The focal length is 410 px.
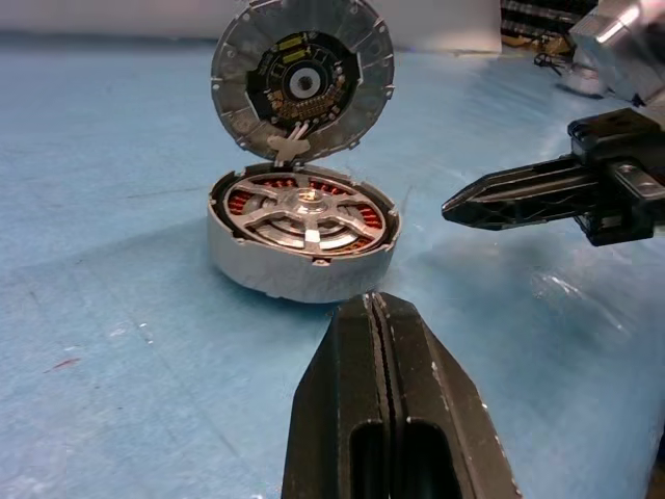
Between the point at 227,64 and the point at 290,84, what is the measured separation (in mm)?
31

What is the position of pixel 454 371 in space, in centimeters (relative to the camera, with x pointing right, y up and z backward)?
(2.1, -2.1, -7.2)

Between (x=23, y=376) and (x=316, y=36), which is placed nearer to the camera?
(x=23, y=376)

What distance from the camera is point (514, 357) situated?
0.19 meters

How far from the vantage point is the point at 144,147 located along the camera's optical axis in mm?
285

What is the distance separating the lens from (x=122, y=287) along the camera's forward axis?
0.18 m

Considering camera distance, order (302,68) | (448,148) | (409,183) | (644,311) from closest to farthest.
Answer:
(302,68) < (644,311) < (409,183) < (448,148)

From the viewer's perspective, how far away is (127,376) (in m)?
0.14

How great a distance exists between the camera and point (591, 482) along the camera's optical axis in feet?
0.48

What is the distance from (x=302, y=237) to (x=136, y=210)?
0.11m

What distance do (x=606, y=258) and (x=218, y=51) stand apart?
0.27 meters

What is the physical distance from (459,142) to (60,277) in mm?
346

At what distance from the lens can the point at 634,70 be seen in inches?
7.53

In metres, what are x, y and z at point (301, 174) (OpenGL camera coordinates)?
(-0.016, 0.041, -0.215)

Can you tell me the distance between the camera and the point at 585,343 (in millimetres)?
206

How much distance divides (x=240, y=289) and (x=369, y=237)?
64 mm

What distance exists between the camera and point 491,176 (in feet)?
0.73

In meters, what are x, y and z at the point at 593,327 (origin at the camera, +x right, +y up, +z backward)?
(0.139, -0.041, -0.217)

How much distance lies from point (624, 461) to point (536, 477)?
1.71 inches

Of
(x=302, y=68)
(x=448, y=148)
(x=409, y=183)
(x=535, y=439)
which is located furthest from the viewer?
(x=448, y=148)

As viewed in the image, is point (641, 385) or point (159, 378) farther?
point (641, 385)

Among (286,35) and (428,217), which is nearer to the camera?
(286,35)

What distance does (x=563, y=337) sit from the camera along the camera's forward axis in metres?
0.20
